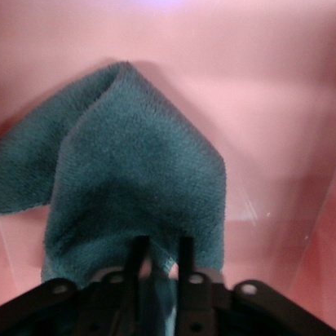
Operator: Shift needed to aim at the cloth at 129,165, excluding any forward motion?
Robot: left: 1.6cm / up: 5.0cm
Operator: depth of the cloth at 129,165
Robot: 14.9cm
